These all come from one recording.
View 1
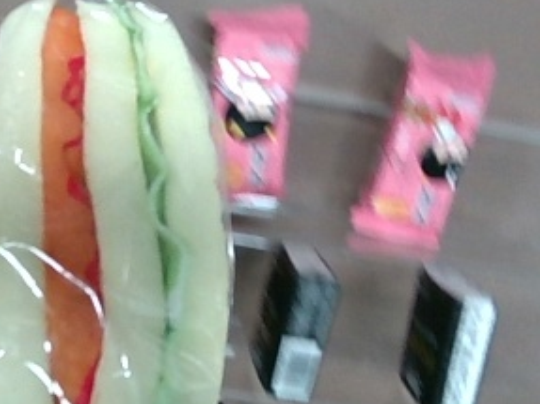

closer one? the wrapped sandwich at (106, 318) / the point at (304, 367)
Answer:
the wrapped sandwich at (106, 318)
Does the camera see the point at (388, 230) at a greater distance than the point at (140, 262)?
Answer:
yes
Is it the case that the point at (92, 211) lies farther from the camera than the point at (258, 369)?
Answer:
no
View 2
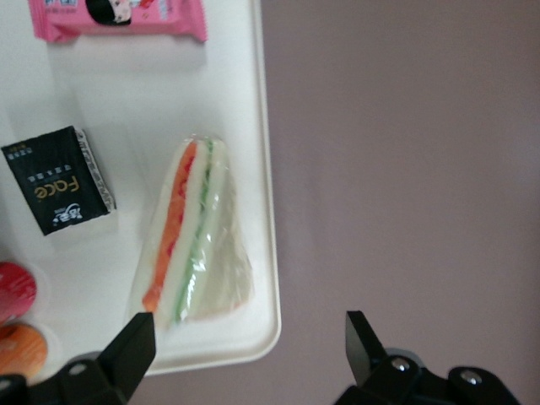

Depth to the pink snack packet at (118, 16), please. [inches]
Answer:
8.9 inches
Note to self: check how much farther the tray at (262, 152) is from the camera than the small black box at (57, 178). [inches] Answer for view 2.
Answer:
1.8 inches
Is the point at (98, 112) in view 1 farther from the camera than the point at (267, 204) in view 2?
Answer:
no
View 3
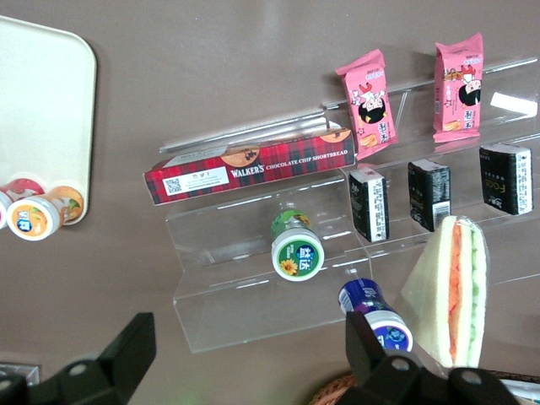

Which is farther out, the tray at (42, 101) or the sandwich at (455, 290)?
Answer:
the tray
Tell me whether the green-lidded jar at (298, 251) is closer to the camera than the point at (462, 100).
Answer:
yes
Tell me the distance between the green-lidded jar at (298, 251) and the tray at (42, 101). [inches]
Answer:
15.9 inches
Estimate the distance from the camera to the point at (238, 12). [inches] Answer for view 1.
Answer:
19.3 inches
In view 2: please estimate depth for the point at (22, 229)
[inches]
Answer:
10.6 inches
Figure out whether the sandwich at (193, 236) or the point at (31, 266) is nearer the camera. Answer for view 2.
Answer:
the sandwich at (193, 236)
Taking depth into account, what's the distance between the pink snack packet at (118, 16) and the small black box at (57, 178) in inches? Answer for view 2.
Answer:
5.0 inches
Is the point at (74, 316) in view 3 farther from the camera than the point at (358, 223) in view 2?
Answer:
yes
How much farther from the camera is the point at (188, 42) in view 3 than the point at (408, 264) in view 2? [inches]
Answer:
4.0 inches
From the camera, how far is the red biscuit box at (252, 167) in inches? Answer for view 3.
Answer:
14.5 inches
